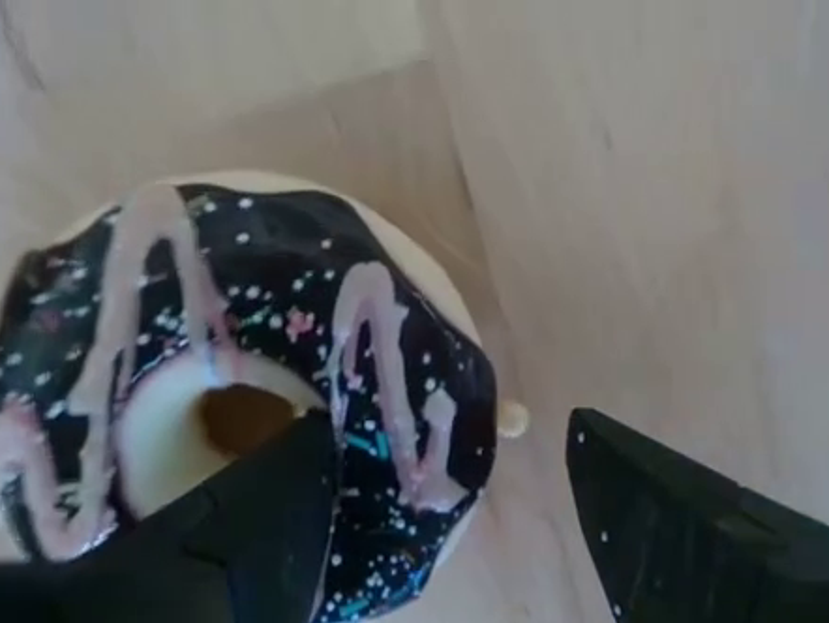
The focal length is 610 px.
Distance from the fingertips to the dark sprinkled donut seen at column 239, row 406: 4 centimetres.
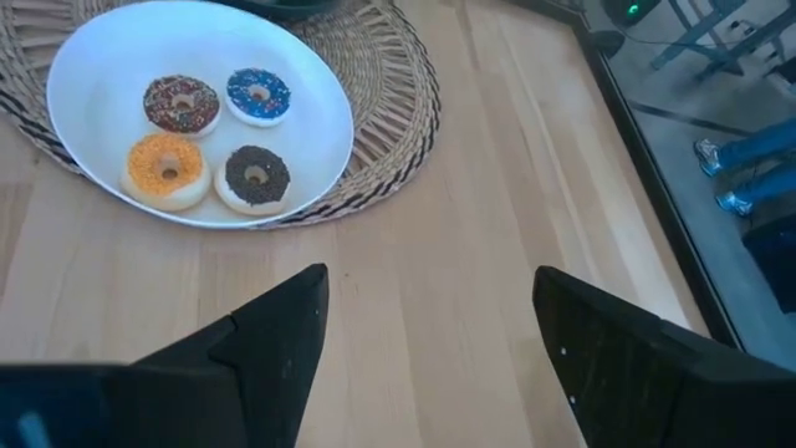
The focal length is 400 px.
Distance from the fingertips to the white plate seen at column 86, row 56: 30 centimetres.
